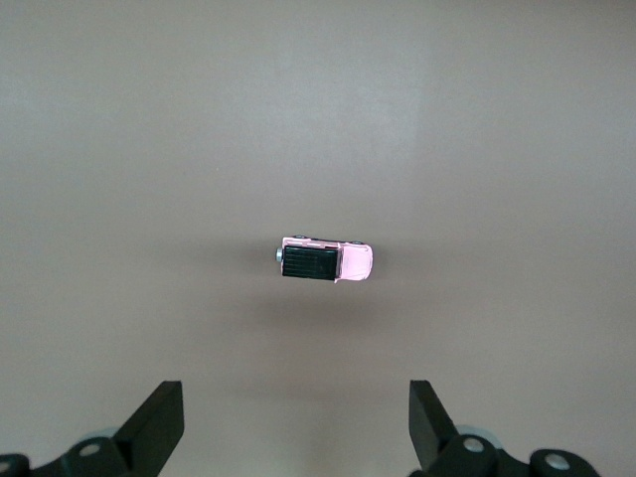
in-hand camera vertical offset from the gripper axis to the jeep at (326, 261):
13 mm up
the jeep at (326, 261) lateral side vs the fingertips:
Right
TCP to the jeep at (326, 261) along tool axis:
299 mm
